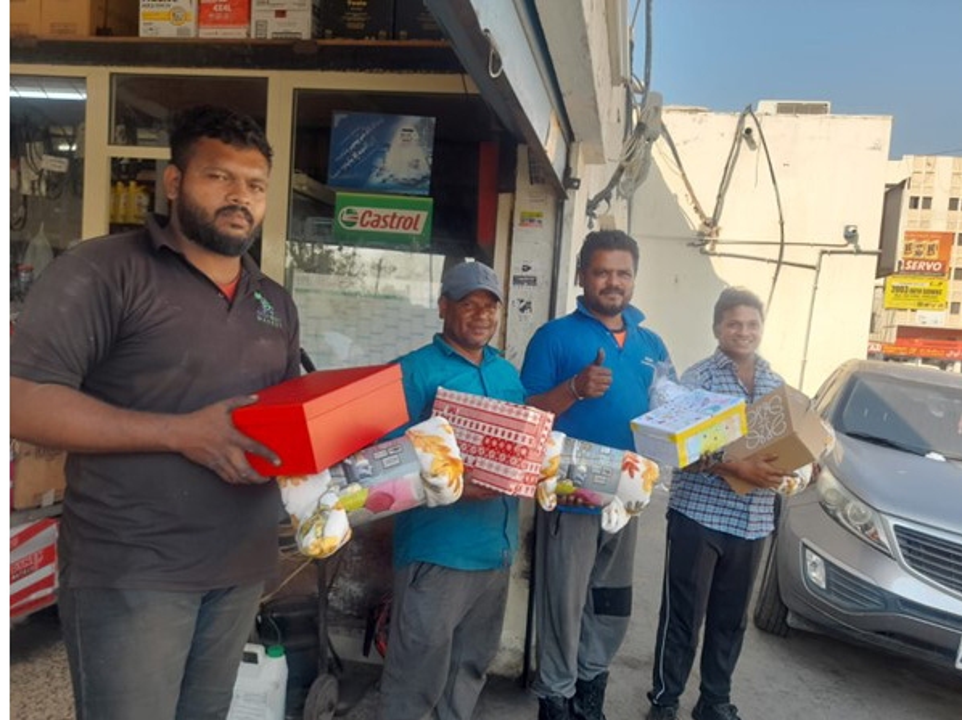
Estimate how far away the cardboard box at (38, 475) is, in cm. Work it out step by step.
Endpoints: (16, 440), (16, 511)
Real size ≈ 35.6 cm
Apparent size = 511 − 440 = 71 px
Focal length ≈ 730 px
Depth = focal length × real size ÷ apparent size = 730 × 35.6 ÷ 71 = 366.0 cm
